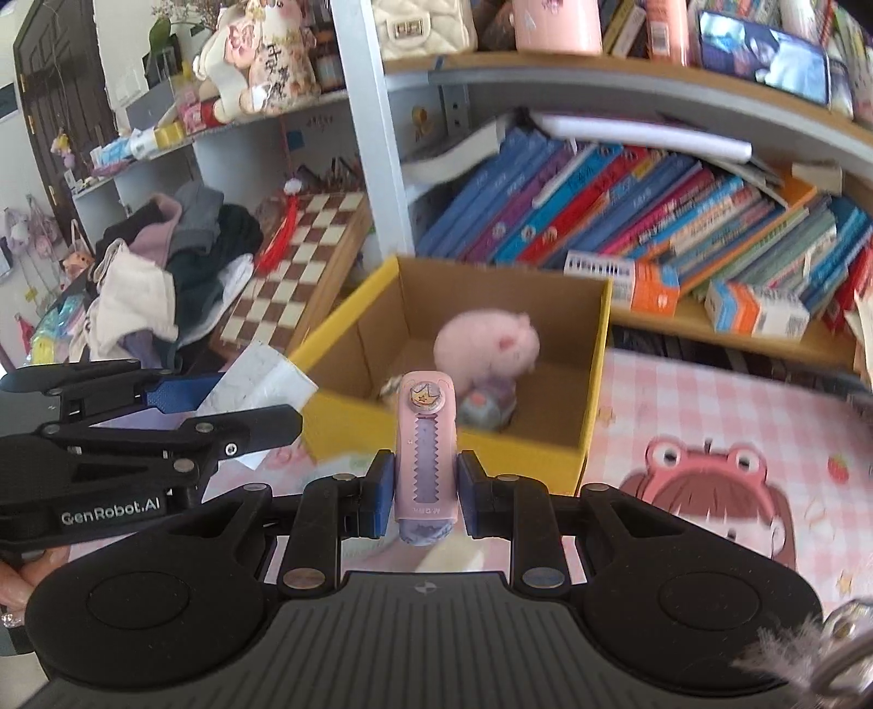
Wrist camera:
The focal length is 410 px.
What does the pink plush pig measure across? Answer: 6.9 centimetres.
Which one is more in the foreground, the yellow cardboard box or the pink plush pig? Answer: The pink plush pig.
